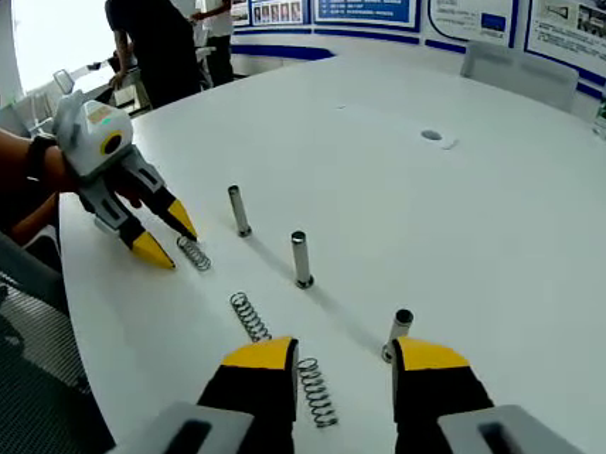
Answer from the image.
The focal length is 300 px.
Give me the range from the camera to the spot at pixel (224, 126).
Approx. 22 inches.
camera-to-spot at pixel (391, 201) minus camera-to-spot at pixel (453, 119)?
Approx. -7 inches.
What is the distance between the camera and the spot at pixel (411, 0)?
Approx. 64 inches.
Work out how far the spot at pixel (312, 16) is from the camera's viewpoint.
Approx. 92 inches.
